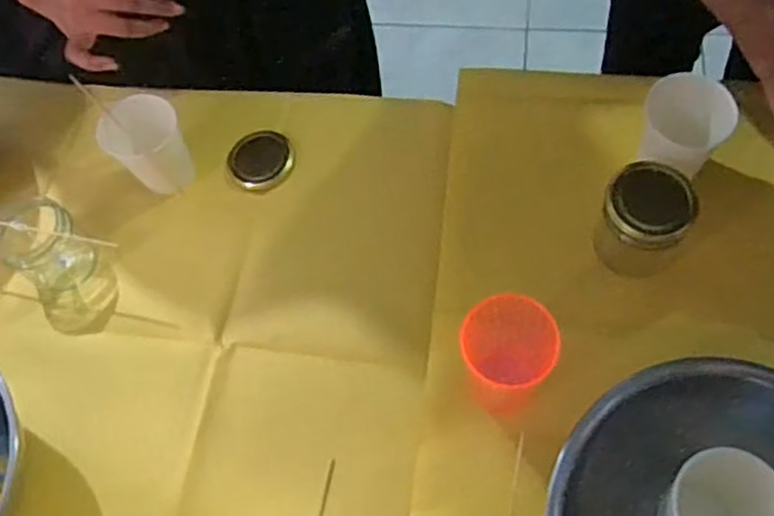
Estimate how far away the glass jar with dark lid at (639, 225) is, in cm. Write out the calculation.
Endpoints: (644, 160), (644, 277)
Physical size ≈ 9.7 cm
Apparent size = 277 − 160 = 117 px
Focal length ≈ 720 px
Depth = focal length × physical size / apparent size = 720 × 9.7 / 117 = 59.7 cm
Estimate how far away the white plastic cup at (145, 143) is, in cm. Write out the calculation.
Endpoints: (105, 109), (190, 182)
Physical size ≈ 11.2 cm
Apparent size = √((190 − 105)² + (182 − 109)²) = 112 px
Depth = focal length × physical size / apparent size = 720 × 11.2 / 112 = 72.0 cm
